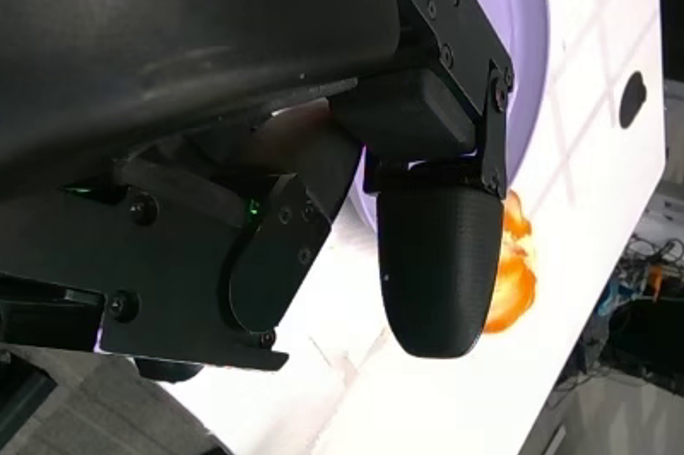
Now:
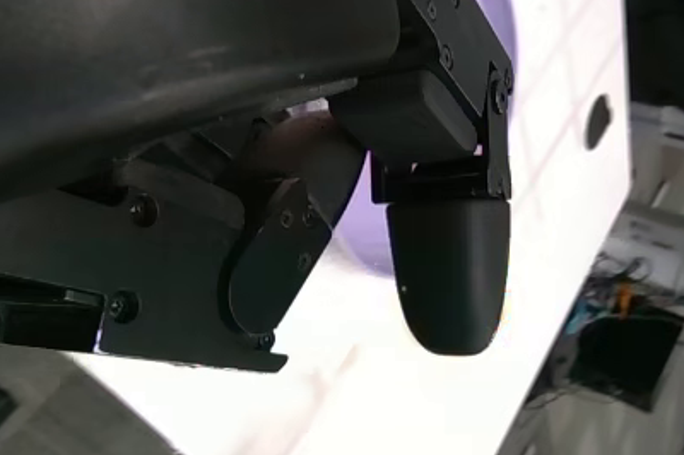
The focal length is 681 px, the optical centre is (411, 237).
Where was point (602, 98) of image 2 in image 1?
[637, 75]
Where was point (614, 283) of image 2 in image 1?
[647, 264]
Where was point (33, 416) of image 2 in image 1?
[72, 395]
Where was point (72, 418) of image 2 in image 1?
[109, 397]
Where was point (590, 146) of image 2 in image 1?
[624, 124]
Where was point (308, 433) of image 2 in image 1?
[339, 415]
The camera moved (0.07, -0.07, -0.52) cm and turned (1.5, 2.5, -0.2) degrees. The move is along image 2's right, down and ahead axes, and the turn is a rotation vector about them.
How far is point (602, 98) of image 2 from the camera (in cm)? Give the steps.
Same point in image 1: (637, 75)
Lens distortion: small
Without the rotation = (637, 75) rotated by (-1.5, -2.5, 0.2) degrees = (604, 96)
Parallax in x = 604 − 602 = 2 px, too small to triangulate
Depth by eye ≈ 71.4 cm
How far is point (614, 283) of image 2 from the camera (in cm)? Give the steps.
Same point in image 1: (647, 264)
Lens distortion: small
Without the rotation = (647, 264) rotated by (-1.5, -2.5, 0.2) degrees = (614, 282)
Parallax in y = 282 − 283 = -1 px, too small to triangulate
Depth by eye ≈ 248.2 cm
